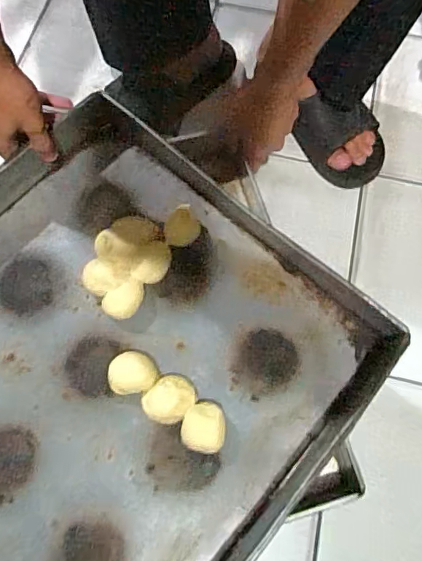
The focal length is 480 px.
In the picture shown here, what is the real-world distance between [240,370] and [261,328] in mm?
52

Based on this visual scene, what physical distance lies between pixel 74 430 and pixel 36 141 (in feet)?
1.040

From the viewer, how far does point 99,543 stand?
18.85 inches

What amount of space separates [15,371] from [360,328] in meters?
0.377

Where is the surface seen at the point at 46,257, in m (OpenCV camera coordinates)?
(-0.193, -0.027, 0.562)

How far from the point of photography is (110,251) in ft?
1.733

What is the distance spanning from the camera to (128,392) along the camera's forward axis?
0.508m

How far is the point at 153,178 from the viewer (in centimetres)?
59.2

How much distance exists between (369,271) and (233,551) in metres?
0.402

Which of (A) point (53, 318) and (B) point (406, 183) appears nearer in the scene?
(A) point (53, 318)

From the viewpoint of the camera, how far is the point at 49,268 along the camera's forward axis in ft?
1.836

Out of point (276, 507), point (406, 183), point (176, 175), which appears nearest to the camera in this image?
point (276, 507)

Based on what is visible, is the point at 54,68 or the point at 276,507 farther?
the point at 54,68

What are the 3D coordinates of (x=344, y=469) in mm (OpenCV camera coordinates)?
(137, 193, 513)

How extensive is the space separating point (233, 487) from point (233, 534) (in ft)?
0.131

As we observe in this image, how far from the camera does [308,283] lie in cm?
55.0

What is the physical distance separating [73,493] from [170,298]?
0.710 feet

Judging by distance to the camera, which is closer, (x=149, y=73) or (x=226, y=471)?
(x=226, y=471)

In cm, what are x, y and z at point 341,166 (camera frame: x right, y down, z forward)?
(19.7, -17.2, 71.1)

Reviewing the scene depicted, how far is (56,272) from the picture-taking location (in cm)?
55.8

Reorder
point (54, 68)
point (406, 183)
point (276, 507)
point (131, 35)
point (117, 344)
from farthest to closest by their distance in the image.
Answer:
point (54, 68) → point (406, 183) → point (131, 35) → point (117, 344) → point (276, 507)

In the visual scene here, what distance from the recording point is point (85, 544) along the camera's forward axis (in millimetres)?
478

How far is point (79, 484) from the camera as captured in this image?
0.495m
